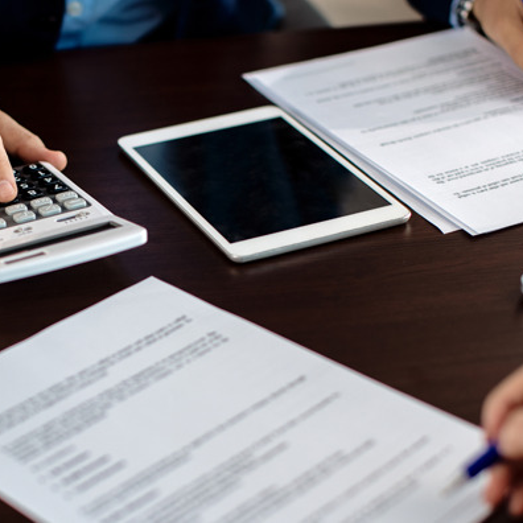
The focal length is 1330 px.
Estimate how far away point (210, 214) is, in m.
0.906
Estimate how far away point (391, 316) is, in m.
0.816
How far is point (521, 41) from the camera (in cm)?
109.8
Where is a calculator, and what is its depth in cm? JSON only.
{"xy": [25, 226], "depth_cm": 88.0}
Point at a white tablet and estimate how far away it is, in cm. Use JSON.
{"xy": [262, 184], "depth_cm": 93.7}
